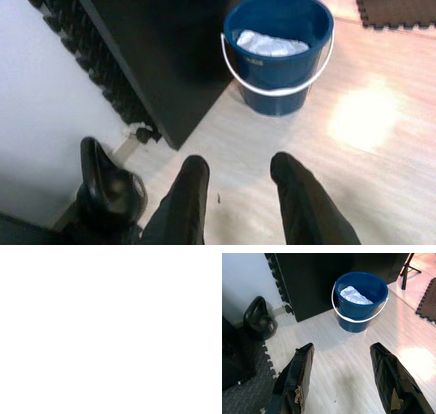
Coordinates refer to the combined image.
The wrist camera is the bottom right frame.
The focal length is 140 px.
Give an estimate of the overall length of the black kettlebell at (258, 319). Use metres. 0.221 metres, roughly.
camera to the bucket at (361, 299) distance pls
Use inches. Roughly 33.8 inches from the viewpoint.
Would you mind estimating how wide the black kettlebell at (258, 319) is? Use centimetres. Probably around 15.4 centimetres.
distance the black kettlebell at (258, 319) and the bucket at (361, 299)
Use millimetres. It's about 625 millimetres.
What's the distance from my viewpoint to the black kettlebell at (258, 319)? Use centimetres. 77.3 centimetres or so.
